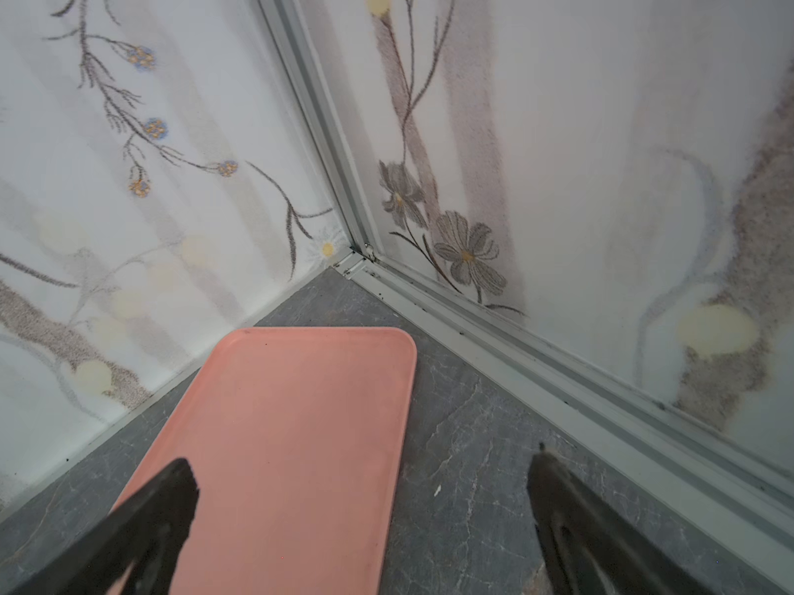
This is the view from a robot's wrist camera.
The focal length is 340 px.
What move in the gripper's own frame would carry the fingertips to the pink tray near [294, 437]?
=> 0.061 meters to the left, 0.180 meters down, 0.167 meters forward
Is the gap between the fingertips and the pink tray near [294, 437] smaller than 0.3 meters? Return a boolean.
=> true
